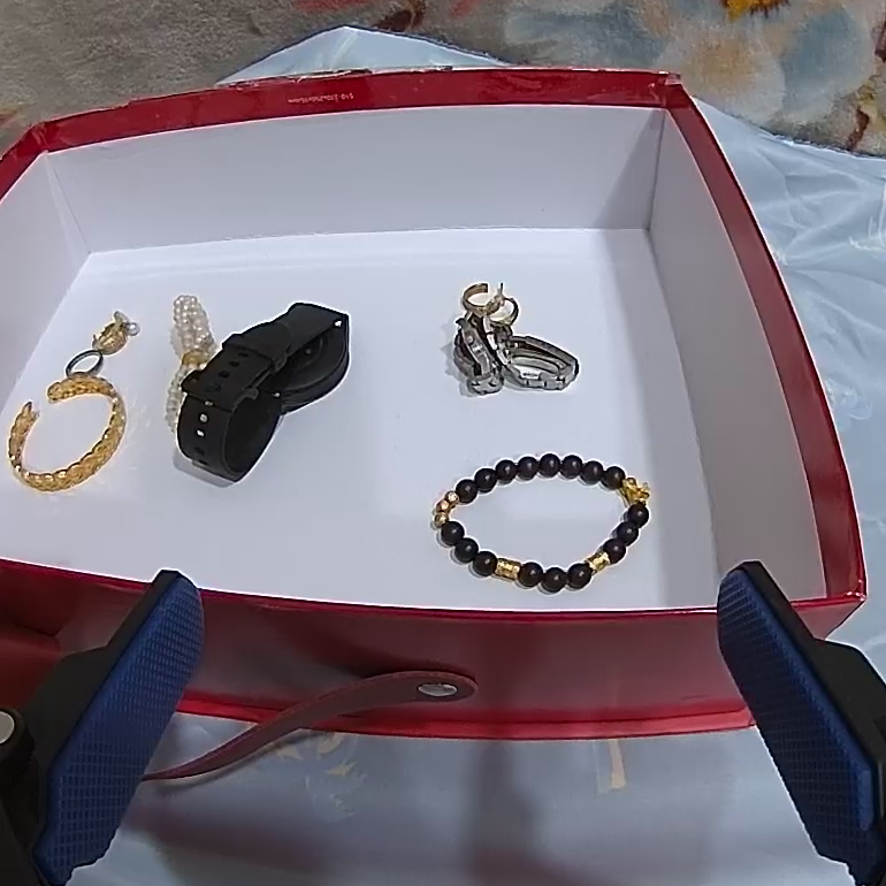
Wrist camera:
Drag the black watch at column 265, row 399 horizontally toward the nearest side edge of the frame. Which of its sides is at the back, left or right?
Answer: Right
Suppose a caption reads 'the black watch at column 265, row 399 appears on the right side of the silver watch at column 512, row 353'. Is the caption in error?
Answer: Yes
